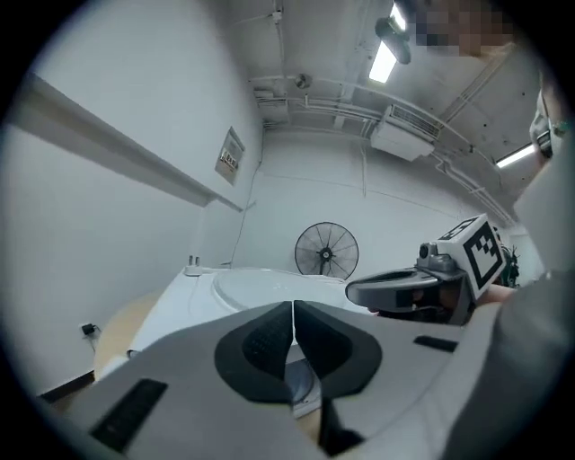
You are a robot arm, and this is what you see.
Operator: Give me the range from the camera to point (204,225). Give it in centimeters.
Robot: 127 cm
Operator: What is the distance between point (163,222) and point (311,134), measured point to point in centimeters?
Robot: 242 cm
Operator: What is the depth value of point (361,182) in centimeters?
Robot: 190 cm
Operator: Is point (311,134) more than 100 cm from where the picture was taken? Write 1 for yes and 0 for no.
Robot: 1
